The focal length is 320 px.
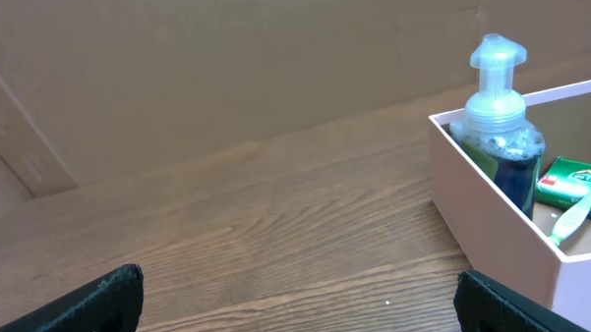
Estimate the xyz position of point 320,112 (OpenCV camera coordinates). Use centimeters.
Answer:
(4.7, -10.1, 60.4)

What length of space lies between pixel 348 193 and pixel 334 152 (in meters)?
0.11

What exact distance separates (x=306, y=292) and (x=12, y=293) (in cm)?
38.3

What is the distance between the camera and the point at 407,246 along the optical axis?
1.009 ft

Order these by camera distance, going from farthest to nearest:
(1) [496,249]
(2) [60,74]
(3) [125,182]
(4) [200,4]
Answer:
1. (3) [125,182]
2. (2) [60,74]
3. (4) [200,4]
4. (1) [496,249]

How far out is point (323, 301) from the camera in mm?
279

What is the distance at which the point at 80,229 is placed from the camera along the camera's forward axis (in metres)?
0.50

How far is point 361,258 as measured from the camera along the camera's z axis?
0.31 metres

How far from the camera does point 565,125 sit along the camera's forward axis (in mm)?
302

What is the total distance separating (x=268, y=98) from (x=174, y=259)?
1.062 feet

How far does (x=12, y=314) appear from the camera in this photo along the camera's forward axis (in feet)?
1.21

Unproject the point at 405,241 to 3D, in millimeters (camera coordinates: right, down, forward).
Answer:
(109, 75, 313)

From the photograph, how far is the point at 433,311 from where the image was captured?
0.804 ft

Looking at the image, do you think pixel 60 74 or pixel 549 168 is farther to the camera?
pixel 60 74

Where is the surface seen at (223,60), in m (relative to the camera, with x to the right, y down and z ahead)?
(-0.121, -0.178, 0.542)

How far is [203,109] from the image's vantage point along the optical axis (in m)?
0.58

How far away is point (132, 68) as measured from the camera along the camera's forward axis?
536 mm

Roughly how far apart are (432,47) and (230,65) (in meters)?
0.35

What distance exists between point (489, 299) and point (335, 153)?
425 mm

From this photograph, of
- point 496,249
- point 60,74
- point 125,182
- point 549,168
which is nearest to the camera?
point 496,249

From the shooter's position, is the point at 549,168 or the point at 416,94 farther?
the point at 416,94

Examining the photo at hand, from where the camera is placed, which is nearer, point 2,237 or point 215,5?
point 215,5

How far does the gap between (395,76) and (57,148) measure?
25.17 inches
